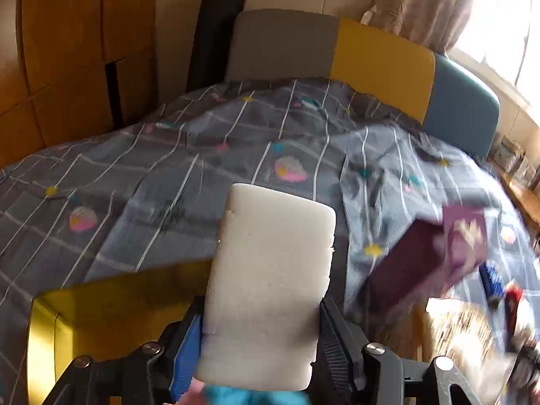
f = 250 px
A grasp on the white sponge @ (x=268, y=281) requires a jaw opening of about 5.3 centimeters.
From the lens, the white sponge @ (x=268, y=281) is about 11.2 centimeters away.
